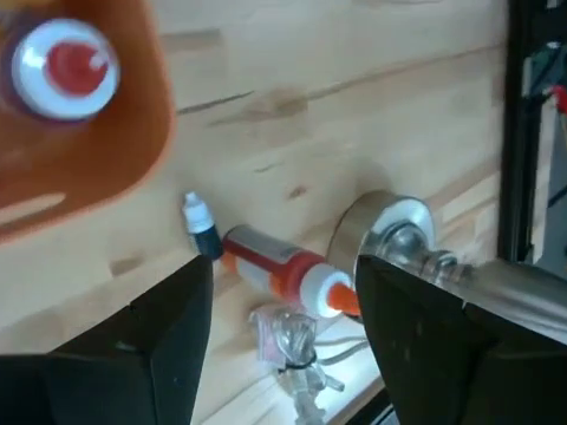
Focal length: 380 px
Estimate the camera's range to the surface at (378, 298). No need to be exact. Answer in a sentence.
From the viewpoint of this photo, the surface at (378, 298) is 10 centimetres away.
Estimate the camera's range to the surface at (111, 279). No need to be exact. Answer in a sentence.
From the viewpoint of this photo, the surface at (111, 279) is 23 centimetres away.
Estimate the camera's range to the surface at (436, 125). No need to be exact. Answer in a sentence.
From the viewpoint of this photo, the surface at (436, 125) is 42 centimetres away.
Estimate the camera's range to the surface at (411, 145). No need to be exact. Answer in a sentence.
From the viewpoint of this photo, the surface at (411, 145) is 40 centimetres away.
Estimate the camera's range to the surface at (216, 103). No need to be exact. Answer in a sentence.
From the viewpoint of this photo, the surface at (216, 103) is 25 centimetres away.
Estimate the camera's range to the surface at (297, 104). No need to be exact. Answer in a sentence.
From the viewpoint of this photo, the surface at (297, 104) is 29 centimetres away.
